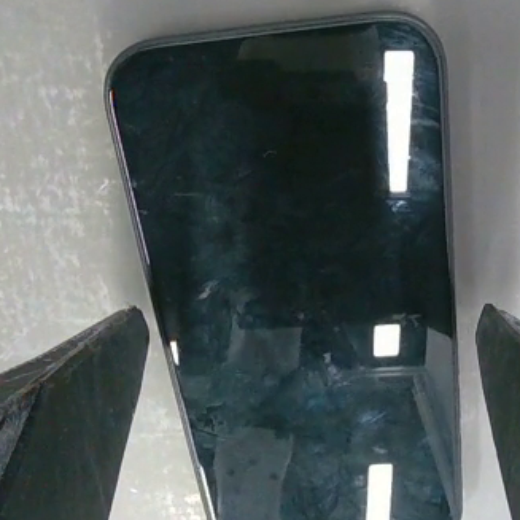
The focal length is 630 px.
Relative to the jaws, the side-to-side position of the phone at pixel column 283, row 161 is 0.6 cm left.
